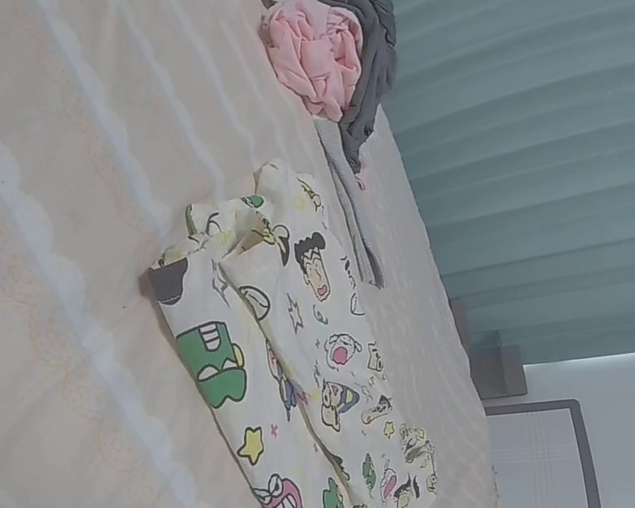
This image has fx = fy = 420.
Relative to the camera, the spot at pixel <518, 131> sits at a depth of 1.578 metres.
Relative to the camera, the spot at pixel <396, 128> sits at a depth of 1.679 metres.
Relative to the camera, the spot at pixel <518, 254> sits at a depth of 1.754 metres.
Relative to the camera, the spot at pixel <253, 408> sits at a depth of 0.221 metres.
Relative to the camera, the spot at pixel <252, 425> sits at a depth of 0.221 metres.
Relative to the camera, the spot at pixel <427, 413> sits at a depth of 0.817 metres.
